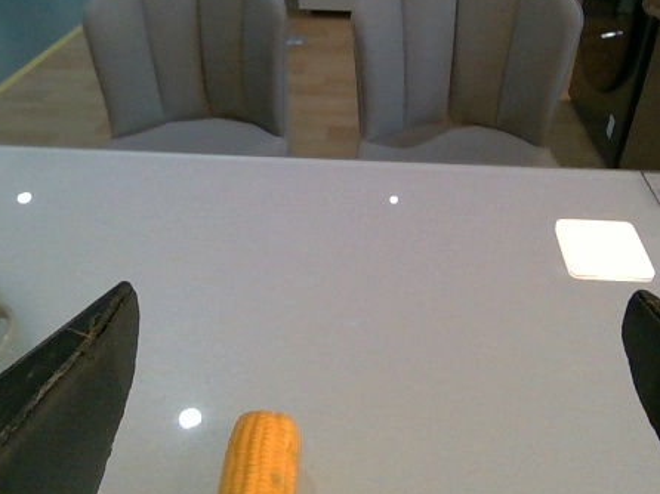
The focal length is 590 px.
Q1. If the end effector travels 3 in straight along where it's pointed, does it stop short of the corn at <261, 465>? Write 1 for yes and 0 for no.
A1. 1

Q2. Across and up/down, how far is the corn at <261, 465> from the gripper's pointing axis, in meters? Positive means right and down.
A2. (-0.054, 0.283)

